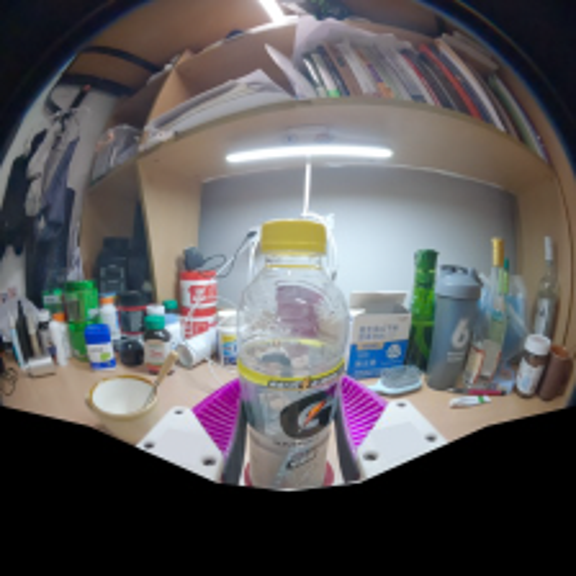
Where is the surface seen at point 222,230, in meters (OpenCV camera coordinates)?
(-0.208, -0.176, 0.664)

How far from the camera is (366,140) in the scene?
1.125 feet

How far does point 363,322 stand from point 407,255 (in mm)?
316

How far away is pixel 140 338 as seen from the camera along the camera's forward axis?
0.45m

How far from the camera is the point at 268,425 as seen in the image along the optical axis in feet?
0.33

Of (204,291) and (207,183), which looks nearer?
(204,291)

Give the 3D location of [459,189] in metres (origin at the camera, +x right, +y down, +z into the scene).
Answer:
(0.513, -0.295, 0.477)

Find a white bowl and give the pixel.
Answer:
(122, 397)

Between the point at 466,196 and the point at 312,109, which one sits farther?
the point at 466,196

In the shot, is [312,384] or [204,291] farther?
[204,291]

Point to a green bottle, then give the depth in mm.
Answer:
(423,309), 405 mm

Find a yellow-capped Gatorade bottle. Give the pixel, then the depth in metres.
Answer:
(289, 348), 0.092 metres

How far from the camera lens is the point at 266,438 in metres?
0.10

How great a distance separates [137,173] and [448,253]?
33.55 inches

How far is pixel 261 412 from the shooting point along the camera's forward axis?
0.328 feet

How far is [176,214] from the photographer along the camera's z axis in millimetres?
539

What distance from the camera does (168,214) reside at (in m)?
0.51

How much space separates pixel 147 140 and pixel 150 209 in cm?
17.9

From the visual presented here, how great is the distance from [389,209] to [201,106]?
21.07 inches

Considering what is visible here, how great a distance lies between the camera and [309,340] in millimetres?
93
